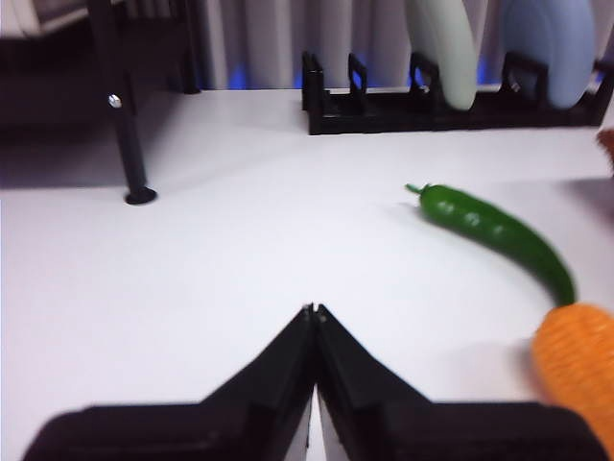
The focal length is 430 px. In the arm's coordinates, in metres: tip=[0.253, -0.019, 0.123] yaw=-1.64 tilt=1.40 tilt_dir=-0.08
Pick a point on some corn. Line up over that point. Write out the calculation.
Corn: pixel (581, 371)
Going straight down, the gripper lands: below the image
Error right in the image ≈ 0.125 m
Error up in the image ≈ 0.039 m
Image right, in the arm's axes = (cos(yaw), sin(yaw)) = (cos(-1.64), sin(-1.64)) = (-0.069, -0.998)
Image up, in the arm's axes = (-sin(yaw), cos(yaw)) = (0.998, -0.069)
Move = error right * image right + error up * image up = 0.125 * (-0.069, -0.998) + 0.039 * (0.998, -0.069) = (0.030, -0.127) m
Target = tip + move = (0.253, -0.019) + (0.030, -0.127) = (0.283, -0.146) m
Length of the move = sqrt(0.030^2 + (-0.127)^2) = 0.130 m
Lined up before moving (within 0.02 m)? 0.130 >= 0.02, so no
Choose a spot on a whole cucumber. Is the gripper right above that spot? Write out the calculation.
Whole cucumber: pixel (498, 236)
Going straight down, the gripper lands: below the image
Error right in the image ≈ 0.145 m
Error up in the image ≈ 0.184 m
Image right, in the arm's axes = (cos(yaw), sin(yaw)) = (cos(-1.64), sin(-1.64)) = (-0.069, -0.998)
Image up, in the arm's axes = (-sin(yaw), cos(yaw)) = (0.998, -0.069)
Move = error right * image right + error up * image up = 0.145 * (-0.069, -0.998) + 0.184 * (0.998, -0.069) = (0.174, -0.157) m
Target = tip + move = (0.253, -0.019) + (0.174, -0.157) = (0.427, -0.176) m
Length of the move = sqrt(0.174^2 + (-0.157)^2) = 0.234 m
Lined up (within 0.02 m)? 0.234 >= 0.02, so no
